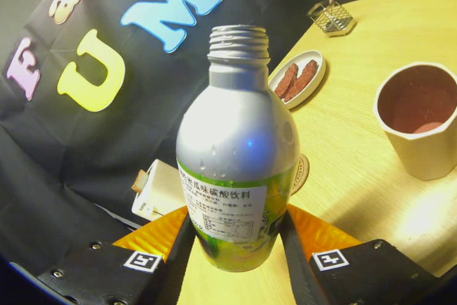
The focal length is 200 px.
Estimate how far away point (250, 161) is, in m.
0.077
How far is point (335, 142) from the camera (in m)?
0.306
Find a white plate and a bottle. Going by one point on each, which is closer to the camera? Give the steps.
White plate: at (310, 55), depth ≈ 52.6 cm
Bottle: at (236, 149), depth ≈ 7.6 cm
Compare the depths: 7.6 < 52.6
Closer: bottle
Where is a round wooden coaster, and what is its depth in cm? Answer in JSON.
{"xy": [302, 171], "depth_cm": 31.9}
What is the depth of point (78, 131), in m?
0.626
